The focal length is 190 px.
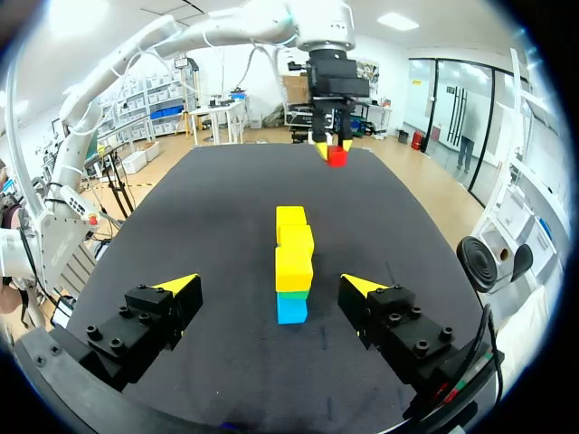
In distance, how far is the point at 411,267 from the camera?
0.24 meters

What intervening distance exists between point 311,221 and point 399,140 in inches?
184.37

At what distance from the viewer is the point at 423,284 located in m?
0.21

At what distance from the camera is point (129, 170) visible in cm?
227.8

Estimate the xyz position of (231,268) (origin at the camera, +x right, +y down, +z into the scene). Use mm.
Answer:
(-63, 79, 251)

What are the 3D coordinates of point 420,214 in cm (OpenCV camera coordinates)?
(32.3, 0.9, 34.4)

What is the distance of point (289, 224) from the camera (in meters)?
0.19

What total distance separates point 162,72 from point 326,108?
15.980 feet

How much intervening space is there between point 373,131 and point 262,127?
98.69 inches

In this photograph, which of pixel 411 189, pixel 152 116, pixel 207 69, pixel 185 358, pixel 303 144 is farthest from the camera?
pixel 152 116

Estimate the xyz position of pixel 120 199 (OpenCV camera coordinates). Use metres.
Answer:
(-1.797, -0.130, 1.658)

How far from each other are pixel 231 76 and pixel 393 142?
3.91 m

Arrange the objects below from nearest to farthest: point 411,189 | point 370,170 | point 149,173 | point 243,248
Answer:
point 243,248, point 370,170, point 411,189, point 149,173

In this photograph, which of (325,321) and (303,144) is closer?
(325,321)

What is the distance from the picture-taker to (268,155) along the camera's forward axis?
22.54 inches

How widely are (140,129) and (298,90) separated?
13.035 feet

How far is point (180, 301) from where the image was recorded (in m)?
0.08

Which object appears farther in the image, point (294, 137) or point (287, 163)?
point (294, 137)

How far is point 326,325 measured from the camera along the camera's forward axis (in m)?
0.18

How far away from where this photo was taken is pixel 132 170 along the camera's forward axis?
2288 mm

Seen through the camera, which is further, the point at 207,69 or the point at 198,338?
the point at 207,69

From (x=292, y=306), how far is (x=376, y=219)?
0.25 metres

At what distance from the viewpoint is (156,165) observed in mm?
2480
